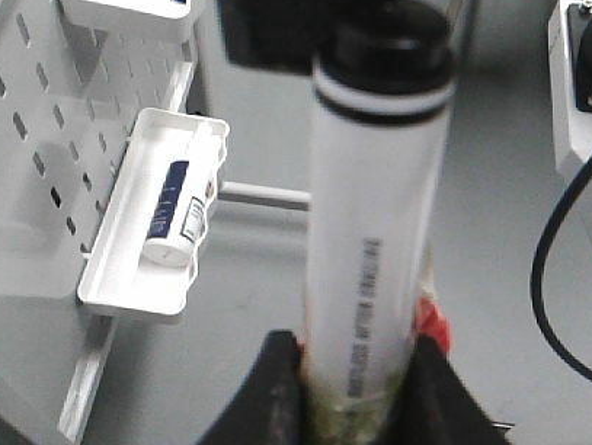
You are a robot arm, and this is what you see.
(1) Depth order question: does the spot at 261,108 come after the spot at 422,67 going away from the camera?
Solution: Yes.
